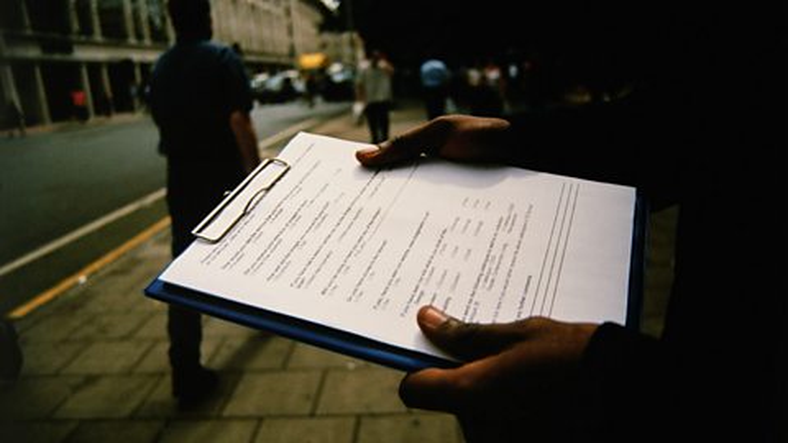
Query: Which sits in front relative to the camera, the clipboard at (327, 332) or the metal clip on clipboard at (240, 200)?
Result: the clipboard
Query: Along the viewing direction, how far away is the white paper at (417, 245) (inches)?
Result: 18.0 in
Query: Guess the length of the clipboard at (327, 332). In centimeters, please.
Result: 29.7 cm
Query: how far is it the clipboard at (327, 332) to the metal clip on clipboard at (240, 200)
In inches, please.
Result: 5.6 in
